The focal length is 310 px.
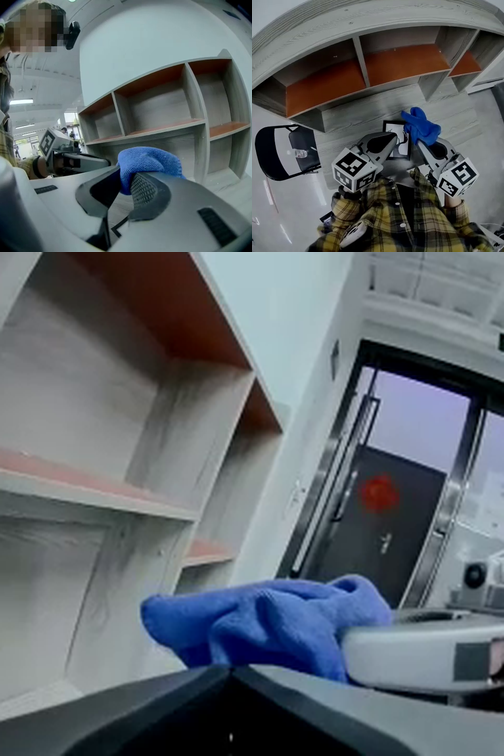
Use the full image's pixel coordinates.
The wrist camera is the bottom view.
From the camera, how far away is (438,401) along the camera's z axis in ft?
7.456

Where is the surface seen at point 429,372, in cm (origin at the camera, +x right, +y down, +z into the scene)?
(140.7, -104.6, 225.1)

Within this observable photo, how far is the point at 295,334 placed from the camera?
0.914m

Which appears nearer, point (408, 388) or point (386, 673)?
point (386, 673)

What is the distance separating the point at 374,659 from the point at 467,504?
253.6 cm

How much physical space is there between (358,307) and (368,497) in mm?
1368

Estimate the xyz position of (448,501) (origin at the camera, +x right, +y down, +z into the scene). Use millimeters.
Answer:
(1476, -27, 2184)

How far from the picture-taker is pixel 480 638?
0.123 meters

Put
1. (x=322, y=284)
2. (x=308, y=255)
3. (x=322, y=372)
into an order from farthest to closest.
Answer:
(x=322, y=372) → (x=322, y=284) → (x=308, y=255)

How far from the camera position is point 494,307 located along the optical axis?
1.574m

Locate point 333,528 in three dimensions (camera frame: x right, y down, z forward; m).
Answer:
(0.648, 0.196, 2.463)

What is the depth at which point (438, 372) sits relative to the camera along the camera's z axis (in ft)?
7.284

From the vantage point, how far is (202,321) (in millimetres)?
323

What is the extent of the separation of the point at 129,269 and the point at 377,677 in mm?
373

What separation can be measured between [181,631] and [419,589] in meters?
2.472

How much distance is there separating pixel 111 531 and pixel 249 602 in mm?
354

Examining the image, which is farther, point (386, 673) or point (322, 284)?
point (322, 284)

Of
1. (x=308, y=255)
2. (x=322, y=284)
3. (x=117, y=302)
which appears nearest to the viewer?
(x=117, y=302)

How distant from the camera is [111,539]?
42.9 centimetres

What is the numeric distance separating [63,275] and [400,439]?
8.217ft

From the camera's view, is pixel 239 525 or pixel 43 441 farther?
pixel 239 525

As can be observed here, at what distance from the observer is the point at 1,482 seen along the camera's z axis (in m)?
0.144

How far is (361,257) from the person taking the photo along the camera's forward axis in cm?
148.3
